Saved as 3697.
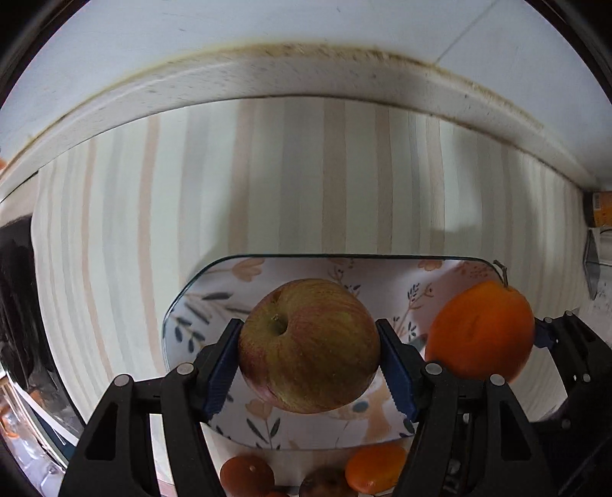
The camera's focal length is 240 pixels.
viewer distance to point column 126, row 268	166 millimeters.
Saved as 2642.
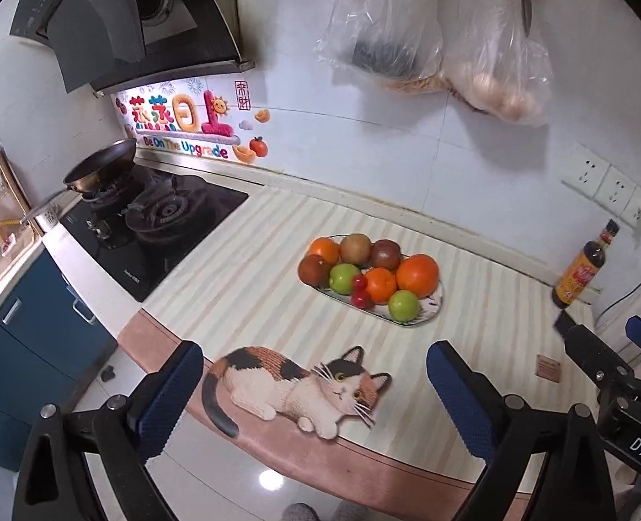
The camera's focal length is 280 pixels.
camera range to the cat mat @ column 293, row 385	415 millimeters.
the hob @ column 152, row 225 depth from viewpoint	635 millimeters.
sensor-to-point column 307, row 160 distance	669 millimeters.
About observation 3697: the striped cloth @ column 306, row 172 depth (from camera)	167 millimeters.
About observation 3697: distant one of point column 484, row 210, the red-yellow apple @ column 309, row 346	Point column 484, row 210.
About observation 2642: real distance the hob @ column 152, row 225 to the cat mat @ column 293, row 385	539 millimeters.
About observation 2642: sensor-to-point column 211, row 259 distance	591 millimeters.
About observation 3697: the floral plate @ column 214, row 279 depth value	146 millimeters.
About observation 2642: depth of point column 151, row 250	610 millimeters.
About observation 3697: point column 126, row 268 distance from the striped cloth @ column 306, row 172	178 millimeters.
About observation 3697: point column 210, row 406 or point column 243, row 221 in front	Point column 210, row 406.
